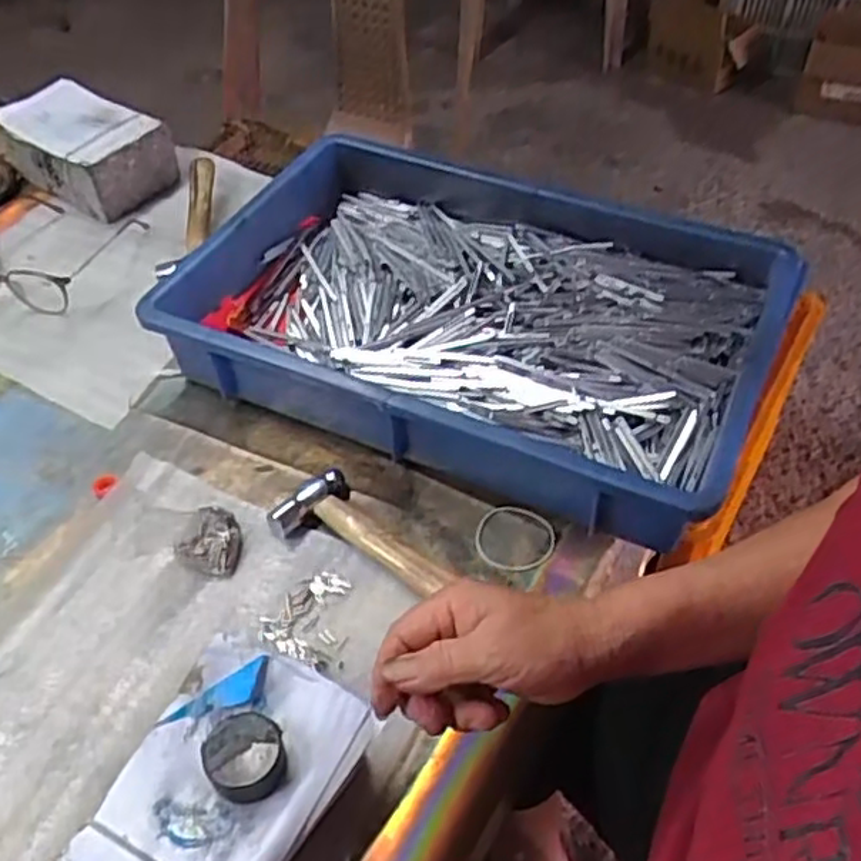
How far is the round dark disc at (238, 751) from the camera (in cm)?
42.8
